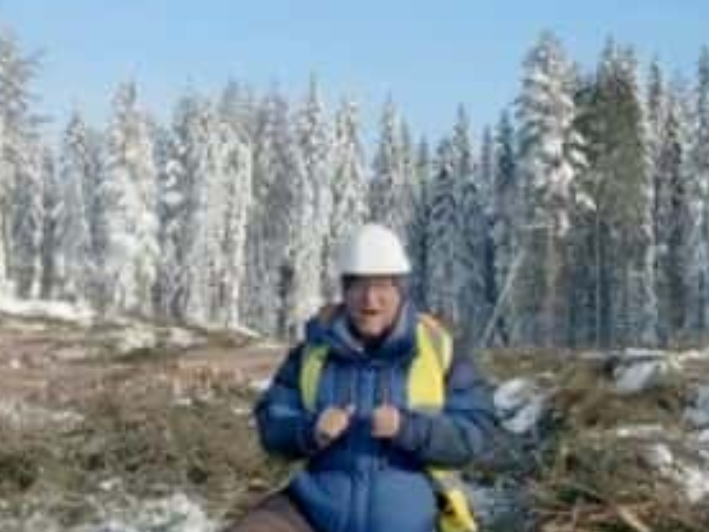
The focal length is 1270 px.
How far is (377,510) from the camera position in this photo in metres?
4.95

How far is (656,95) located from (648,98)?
3.08 feet

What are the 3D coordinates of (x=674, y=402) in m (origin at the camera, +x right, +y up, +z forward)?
(2.71, -1.17, 10.90)

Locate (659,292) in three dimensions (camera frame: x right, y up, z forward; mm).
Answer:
(14980, -1366, 63418)

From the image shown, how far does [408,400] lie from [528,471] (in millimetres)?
4448

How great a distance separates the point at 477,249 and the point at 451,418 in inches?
2445

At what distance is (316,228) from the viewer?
74.7 meters

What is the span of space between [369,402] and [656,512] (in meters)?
2.99

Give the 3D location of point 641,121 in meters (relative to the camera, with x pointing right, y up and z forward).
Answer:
(12.26, 6.17, 55.40)

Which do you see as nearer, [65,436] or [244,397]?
[65,436]

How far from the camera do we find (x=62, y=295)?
229 feet

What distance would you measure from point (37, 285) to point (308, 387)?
68995 millimetres

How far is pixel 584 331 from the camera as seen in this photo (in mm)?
60007

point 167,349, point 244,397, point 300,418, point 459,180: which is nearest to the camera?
point 300,418

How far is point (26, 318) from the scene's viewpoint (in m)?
39.9

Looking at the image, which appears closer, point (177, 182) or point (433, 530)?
point (433, 530)

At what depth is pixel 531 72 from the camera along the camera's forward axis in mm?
50247

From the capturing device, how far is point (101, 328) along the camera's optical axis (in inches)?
1488

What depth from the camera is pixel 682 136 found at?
64.8 m

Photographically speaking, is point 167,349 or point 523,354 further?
point 167,349

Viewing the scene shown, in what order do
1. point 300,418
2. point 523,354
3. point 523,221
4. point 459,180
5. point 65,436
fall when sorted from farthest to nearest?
point 459,180 > point 523,221 > point 523,354 > point 65,436 > point 300,418

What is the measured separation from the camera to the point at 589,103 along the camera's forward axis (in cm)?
5356

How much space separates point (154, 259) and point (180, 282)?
188 inches
